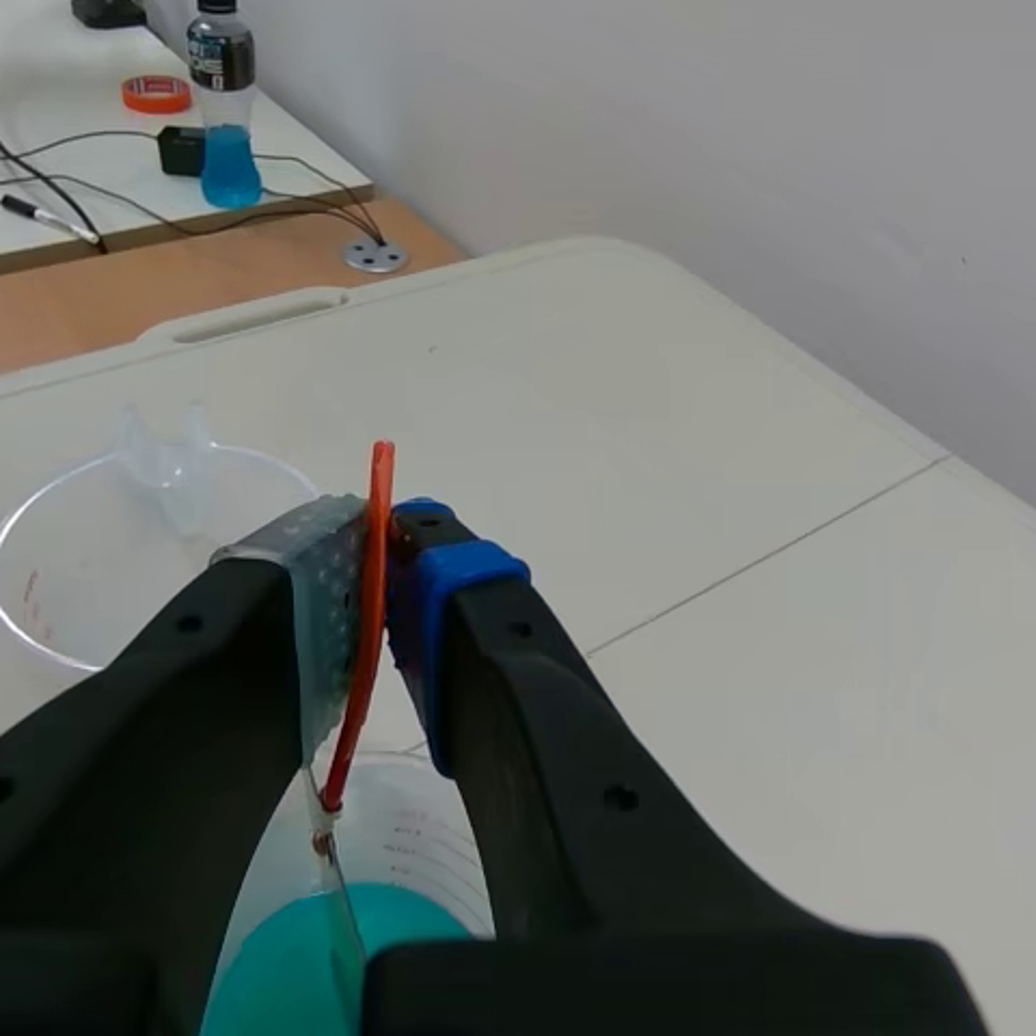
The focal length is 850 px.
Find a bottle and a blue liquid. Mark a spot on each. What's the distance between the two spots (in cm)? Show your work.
Bottle: pixel (216, 37), depth ≈ 85.4 cm
Blue liquid: pixel (229, 182), depth ≈ 97.3 cm
Offset in the image plane ≈ 10.4 cm
Depth offset = 97.3 - 85.4 = 11.9 cm
Straight-line distance = sqrt(offset in the image plane^2 + depth offset^2) = sqrt(10.4^2 + 11.9^2) = 15.8 cm
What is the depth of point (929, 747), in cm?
31.9
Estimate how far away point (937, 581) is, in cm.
38.3
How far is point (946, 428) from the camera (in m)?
0.593
